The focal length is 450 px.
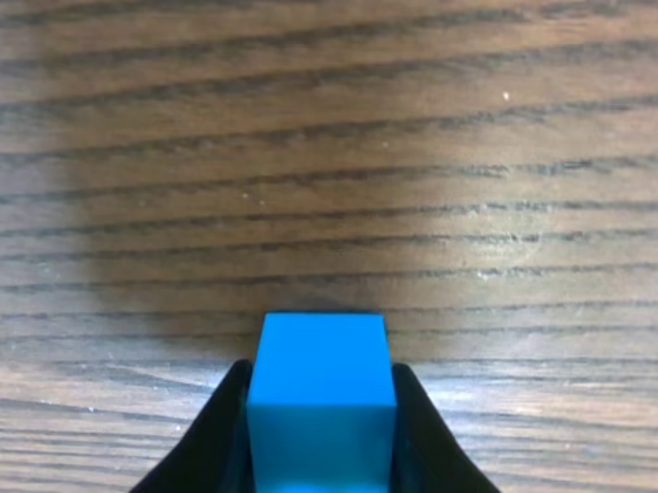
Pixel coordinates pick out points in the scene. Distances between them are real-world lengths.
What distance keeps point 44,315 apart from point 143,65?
0.202 feet

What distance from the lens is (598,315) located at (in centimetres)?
9.9

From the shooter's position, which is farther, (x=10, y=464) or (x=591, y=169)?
(x=10, y=464)

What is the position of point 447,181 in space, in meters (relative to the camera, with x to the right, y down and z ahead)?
(0.022, -0.012, 0.085)

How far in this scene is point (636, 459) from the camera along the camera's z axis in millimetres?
120

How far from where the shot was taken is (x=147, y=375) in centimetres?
10.7

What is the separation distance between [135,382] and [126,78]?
0.071 metres

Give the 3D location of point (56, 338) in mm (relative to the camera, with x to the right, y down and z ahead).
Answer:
(-63, 21, 102)

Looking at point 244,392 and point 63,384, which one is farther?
point 63,384

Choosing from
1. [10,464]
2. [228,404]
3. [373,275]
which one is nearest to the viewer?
[228,404]

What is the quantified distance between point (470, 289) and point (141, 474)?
103mm

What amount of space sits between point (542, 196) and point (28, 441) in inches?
5.55

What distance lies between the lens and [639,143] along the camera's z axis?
0.083 metres

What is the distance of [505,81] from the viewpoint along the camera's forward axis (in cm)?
7.8

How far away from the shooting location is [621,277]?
0.094 m

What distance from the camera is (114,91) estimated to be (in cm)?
7.8

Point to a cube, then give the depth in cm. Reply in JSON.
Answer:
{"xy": [322, 390], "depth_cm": 7.6}

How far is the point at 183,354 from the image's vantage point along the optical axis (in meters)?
0.104
